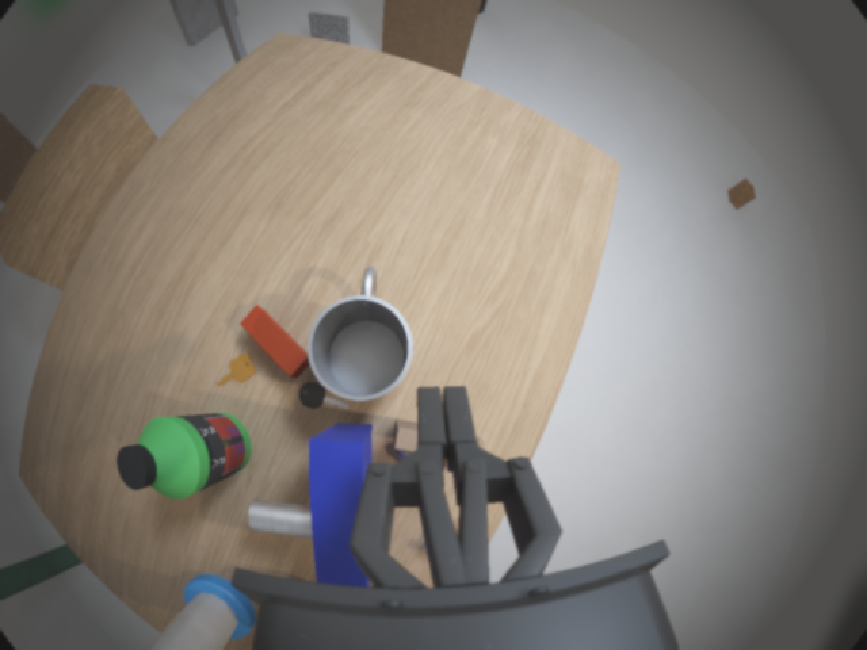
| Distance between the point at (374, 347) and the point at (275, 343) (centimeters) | 9.6 |
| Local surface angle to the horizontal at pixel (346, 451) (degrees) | 0 |
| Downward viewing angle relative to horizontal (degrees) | 76 |
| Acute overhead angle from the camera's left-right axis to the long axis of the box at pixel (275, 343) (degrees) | 40 |
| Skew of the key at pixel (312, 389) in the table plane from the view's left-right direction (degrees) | 16 |
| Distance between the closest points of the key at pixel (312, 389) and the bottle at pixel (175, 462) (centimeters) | 6.9 |
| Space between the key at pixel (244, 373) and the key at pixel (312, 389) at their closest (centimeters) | 5.3 |
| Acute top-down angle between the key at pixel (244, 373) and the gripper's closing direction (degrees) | 32 |
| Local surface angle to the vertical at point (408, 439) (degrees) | 90 |
